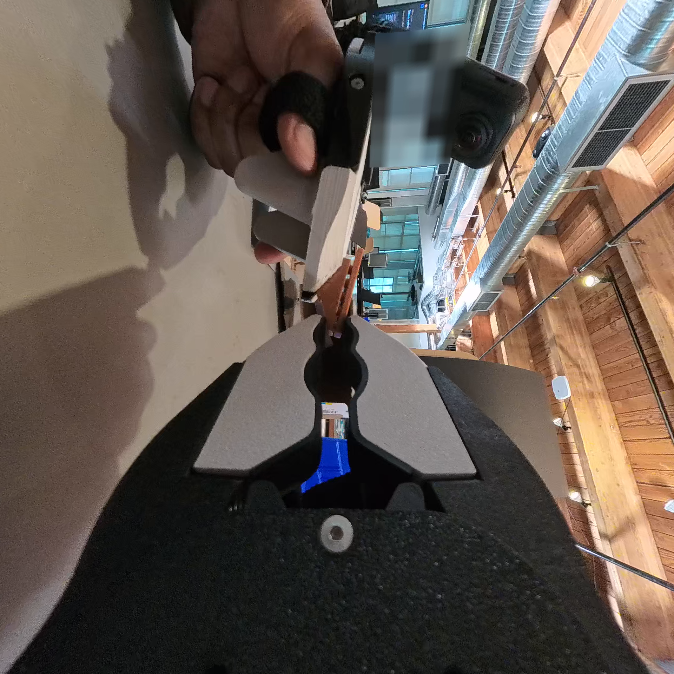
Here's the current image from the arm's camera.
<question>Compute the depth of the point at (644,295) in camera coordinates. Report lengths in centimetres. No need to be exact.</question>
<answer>221</answer>
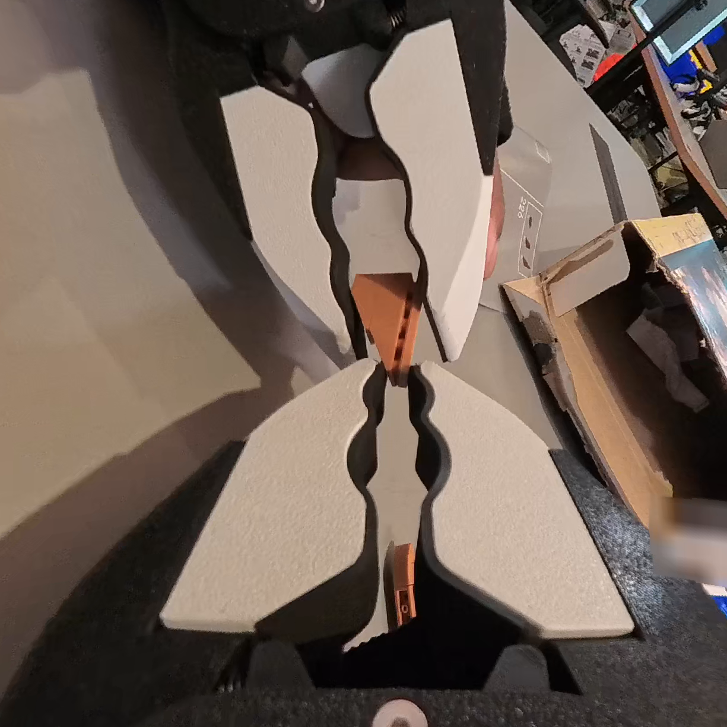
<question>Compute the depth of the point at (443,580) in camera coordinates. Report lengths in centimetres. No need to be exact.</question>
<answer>7</answer>
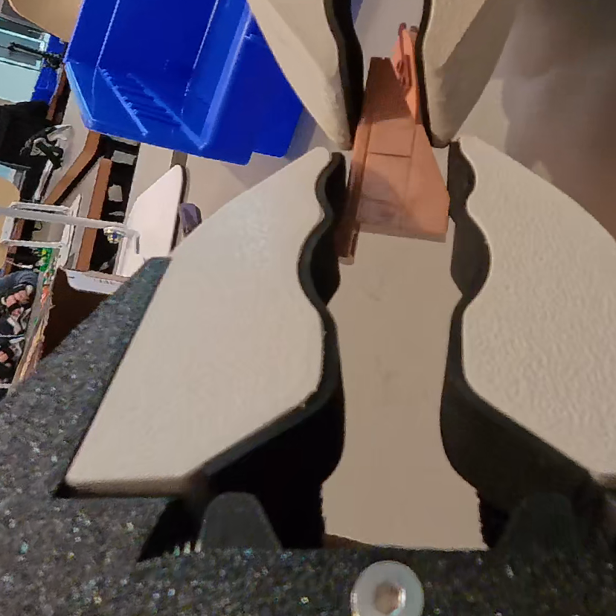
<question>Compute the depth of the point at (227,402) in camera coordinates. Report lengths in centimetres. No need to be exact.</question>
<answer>8</answer>
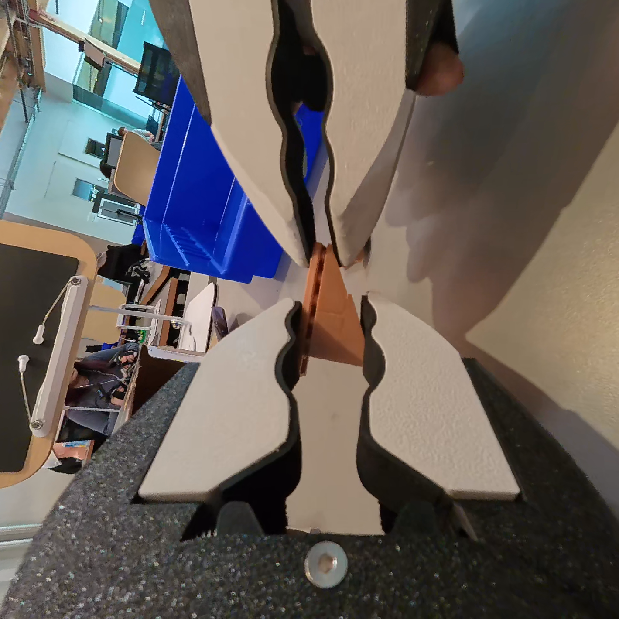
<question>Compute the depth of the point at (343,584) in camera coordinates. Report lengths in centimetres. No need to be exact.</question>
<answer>5</answer>
